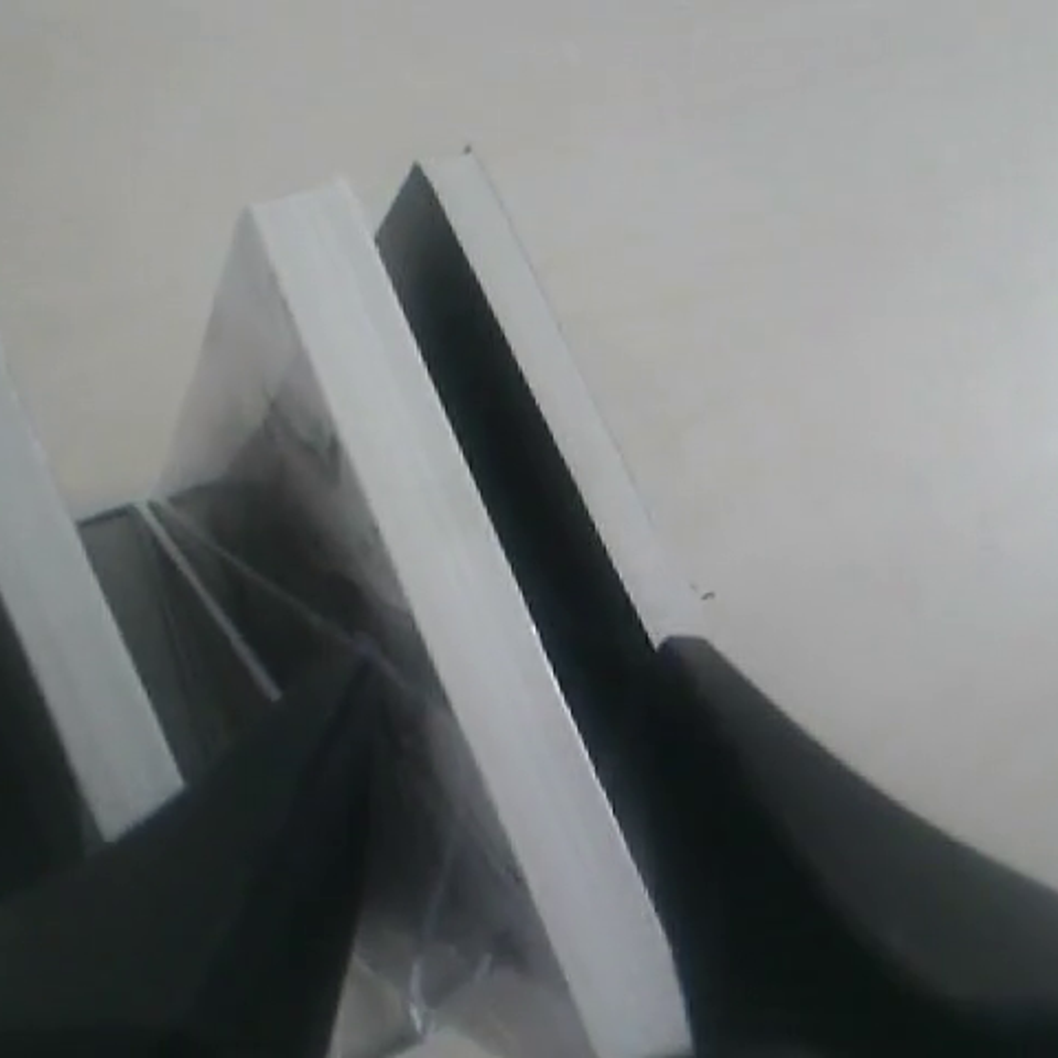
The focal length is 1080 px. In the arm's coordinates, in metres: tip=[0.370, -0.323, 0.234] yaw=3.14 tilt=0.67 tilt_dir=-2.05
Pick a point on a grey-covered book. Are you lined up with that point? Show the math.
Grey-covered book: at (450, 662)
Where the gripper would land, going straight down: (401, 758)
Gap right in the image ≈ 0.004 m
Gap up in the image ≈ 0.014 m
Image right, in the arm's axes = (cos(yaw), sin(yaw)) = (cos(3.14), sin(3.14)) = (-1.000, 0.002)
Image up, in the arm's axes = (-sin(yaw), cos(yaw)) = (-0.002, -1.000)
Move = gap right · image right + gap up · image up = 0.004 · (-1.000, 0.002) + 0.014 · (-0.002, -1.000) = (-0.004, -0.014) m
Goal = tip + move = (0.370, -0.323) + (-0.004, -0.014) = (0.366, -0.337) m
Distance to move = √((-0.004)² + (-0.014)²) = 0.015 m
Lined up (within 0.02 m)? 0.015 < 0.02, so yes
